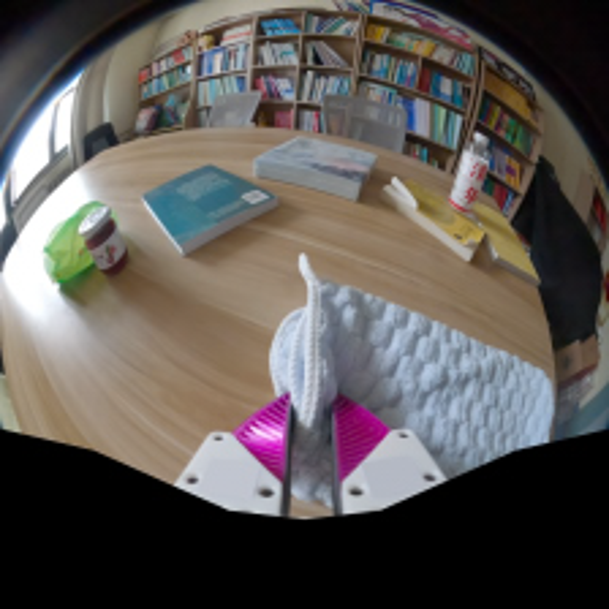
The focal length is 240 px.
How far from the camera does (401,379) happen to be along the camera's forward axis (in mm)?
177

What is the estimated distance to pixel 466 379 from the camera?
17.4 centimetres

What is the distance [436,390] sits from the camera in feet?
0.561

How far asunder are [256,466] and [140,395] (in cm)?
17.4

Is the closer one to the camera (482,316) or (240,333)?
(240,333)

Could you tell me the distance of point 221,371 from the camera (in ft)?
0.665

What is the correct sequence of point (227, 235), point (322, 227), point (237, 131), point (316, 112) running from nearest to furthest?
point (227, 235) < point (322, 227) < point (237, 131) < point (316, 112)

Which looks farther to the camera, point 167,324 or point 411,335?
point 167,324

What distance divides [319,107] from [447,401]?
1914 mm

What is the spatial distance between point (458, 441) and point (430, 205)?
1.341 feet

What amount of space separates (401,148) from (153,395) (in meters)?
1.407

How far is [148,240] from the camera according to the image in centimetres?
30.2

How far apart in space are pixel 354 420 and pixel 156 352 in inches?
7.83

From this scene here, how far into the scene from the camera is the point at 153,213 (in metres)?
0.318

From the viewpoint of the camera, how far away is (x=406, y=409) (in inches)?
6.48

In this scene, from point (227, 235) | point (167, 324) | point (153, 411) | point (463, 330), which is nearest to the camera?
point (153, 411)

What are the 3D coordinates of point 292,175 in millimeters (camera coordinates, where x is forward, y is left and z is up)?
(396, 24, 239)

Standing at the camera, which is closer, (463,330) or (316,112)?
(463,330)

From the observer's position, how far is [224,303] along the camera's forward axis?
9.73 inches

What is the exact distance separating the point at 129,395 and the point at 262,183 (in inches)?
16.16

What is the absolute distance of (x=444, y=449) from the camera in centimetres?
13.8

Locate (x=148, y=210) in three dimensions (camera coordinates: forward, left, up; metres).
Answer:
(0.354, 0.299, 0.178)

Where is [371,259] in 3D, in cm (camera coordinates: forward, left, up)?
(30.4, -8.8, 5.9)
